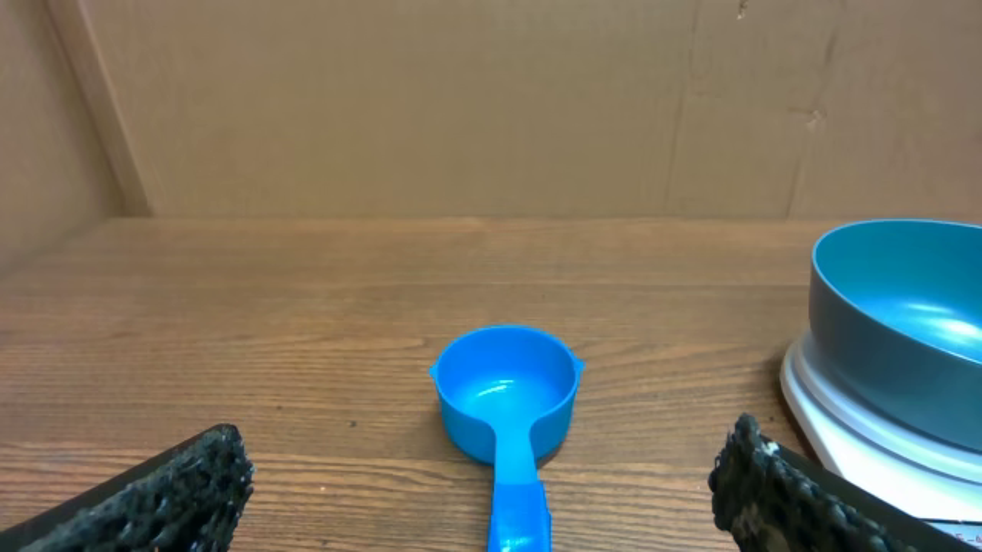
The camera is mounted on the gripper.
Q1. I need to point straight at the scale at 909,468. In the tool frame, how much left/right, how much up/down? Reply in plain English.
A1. The sideways and vertical offset from the gripper's axis to the scale at 909,468 is 22.0 cm right and 13.3 cm down.

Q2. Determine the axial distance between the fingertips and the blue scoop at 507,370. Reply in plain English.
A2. 21.2 cm.

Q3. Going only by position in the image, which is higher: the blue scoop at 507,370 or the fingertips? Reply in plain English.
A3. In the image, the blue scoop at 507,370 appears higher than the fingertips.

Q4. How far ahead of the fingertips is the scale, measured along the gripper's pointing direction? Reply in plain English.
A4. About 11.9 cm along the axis.

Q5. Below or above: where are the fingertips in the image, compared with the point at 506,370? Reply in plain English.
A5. In the image, the fingertips are below the point at 506,370.

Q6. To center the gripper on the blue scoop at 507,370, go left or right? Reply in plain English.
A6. Going by the photo, right.

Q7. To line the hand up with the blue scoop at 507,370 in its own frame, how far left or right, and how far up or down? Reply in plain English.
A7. Move the gripper 1.0 cm right and 13.8 cm down.

